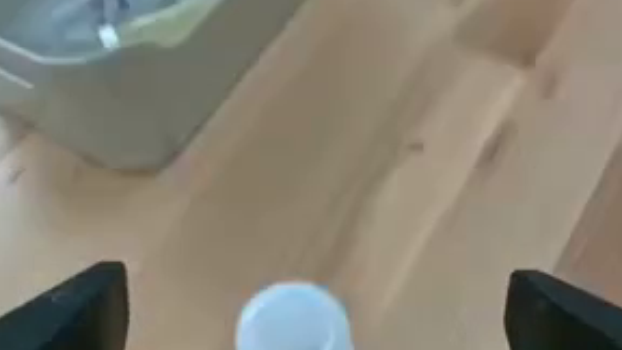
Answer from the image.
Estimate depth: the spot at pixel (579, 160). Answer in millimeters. 282
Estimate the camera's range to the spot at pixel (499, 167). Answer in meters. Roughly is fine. 0.28
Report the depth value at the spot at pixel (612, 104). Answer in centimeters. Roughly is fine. 29
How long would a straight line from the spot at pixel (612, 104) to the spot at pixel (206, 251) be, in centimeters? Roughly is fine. 18
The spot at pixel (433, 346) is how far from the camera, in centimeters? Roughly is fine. 25
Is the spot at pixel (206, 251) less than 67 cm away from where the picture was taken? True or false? true
